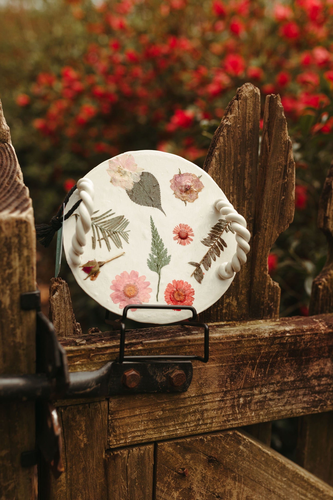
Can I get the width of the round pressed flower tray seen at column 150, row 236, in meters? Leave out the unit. 0.217
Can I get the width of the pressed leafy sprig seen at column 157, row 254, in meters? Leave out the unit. 0.024
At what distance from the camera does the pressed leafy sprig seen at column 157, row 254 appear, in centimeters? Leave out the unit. 55.8
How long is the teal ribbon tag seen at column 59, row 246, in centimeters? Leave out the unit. 8.6
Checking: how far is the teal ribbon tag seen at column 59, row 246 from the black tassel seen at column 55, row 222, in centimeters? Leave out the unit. 2.9
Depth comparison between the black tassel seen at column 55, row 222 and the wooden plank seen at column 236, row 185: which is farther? wooden plank
